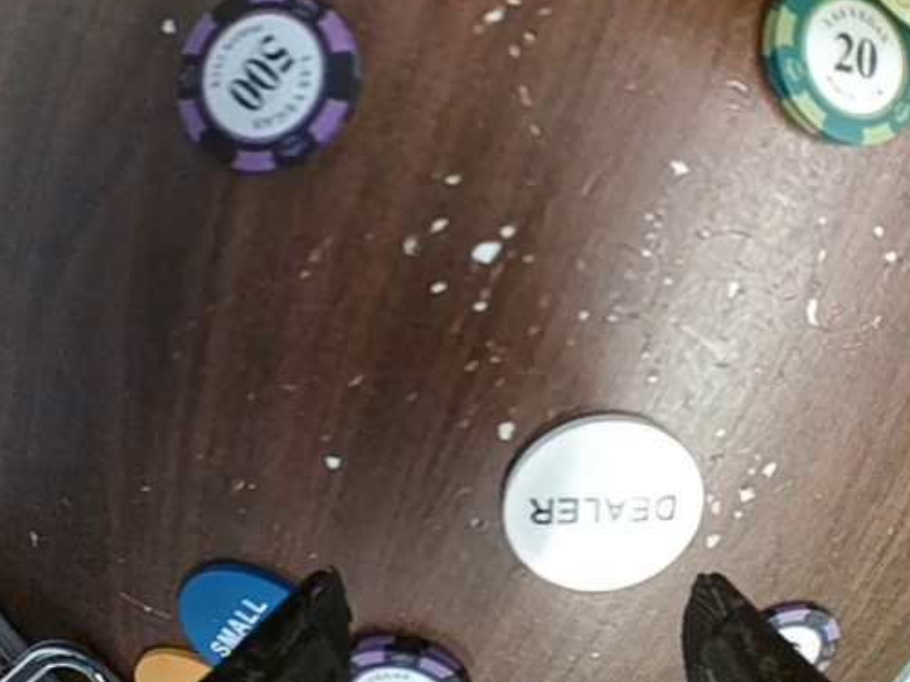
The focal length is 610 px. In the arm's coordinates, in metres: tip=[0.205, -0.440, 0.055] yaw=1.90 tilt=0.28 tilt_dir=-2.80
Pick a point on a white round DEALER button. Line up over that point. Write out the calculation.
White round DEALER button: pixel (605, 495)
Where the gripper would land: (516, 496)
Gap right in the picture ≈ 0.020 m
Gap up in the picture ≈ 0.000 m
Picture right, in the arm's axes = (cos(yaw), sin(yaw)) = (cos(1.90), sin(1.90)) = (-0.323, 0.946)
Picture up, in the arm's axes = (-sin(yaw), cos(yaw)) = (-0.946, -0.323)
Move = gap right × picture right + gap up × picture up = 0.020 × (-0.323, 0.946) + 0.000 × (-0.946, -0.323) = (-0.006, 0.019) m
Goal = tip + move = (0.205, -0.440) + (-0.006, 0.019) = (0.199, -0.421) m
Length of the move = √((-0.006)² + 0.019²) = 0.01992 m
Lined up already (within 0.02 m)? 0.01992 < 0.02, so yes
